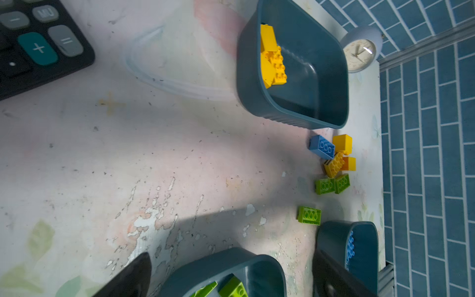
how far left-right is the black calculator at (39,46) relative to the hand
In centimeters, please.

The horizontal offset in the image from the tool tip to the black calculator at (39,46) is 16.4 cm left.

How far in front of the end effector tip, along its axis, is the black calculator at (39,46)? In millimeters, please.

Depth-wise, along the approach, the black calculator at (39,46) lies in front of the fingers by 111 mm.

